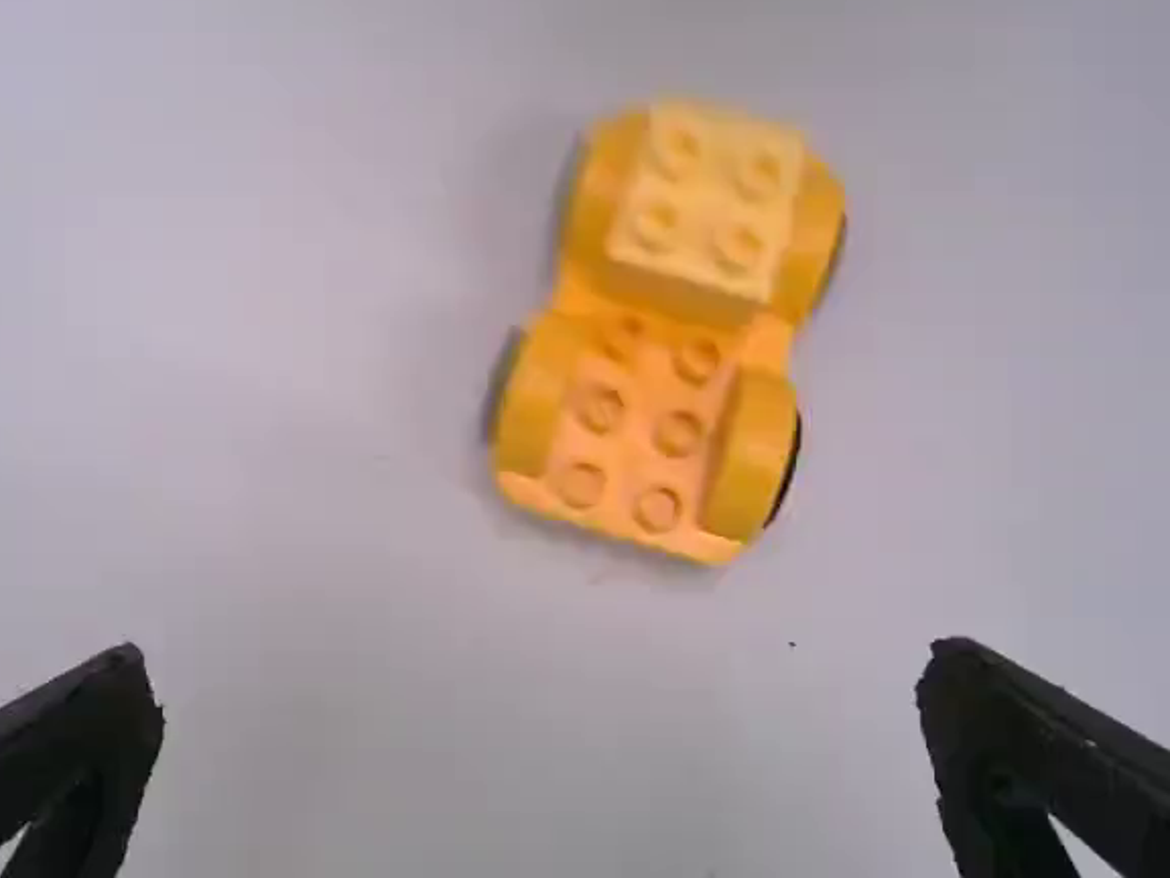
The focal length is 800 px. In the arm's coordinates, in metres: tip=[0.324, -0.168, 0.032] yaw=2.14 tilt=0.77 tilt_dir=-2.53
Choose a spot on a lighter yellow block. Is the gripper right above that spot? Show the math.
Lighter yellow block: pixel (707, 206)
Going straight down, the gripper lands at: (557, 674)
Error right in the picture ~ 0.031 m
Error up in the picture ~ 0.085 m
Picture right, in the arm's axes = (cos(yaw), sin(yaw)) = (cos(2.14), sin(2.14)) = (-0.539, 0.842)
Picture up, in the arm's axes = (-sin(yaw), cos(yaw)) = (-0.842, -0.539)
Move = error right * picture right + error up * picture up = 0.031 * (-0.539, 0.842) + 0.085 * (-0.842, -0.539) = (-0.088, -0.020) m
New position = tip + move = (0.324, -0.168) + (-0.088, -0.020) = (0.236, -0.188) m
Distance to move = sqrt((-0.088)**2 + (-0.020)**2) = 0.090 m
Lined up (within 0.02 m)? 0.090 >= 0.02, so no
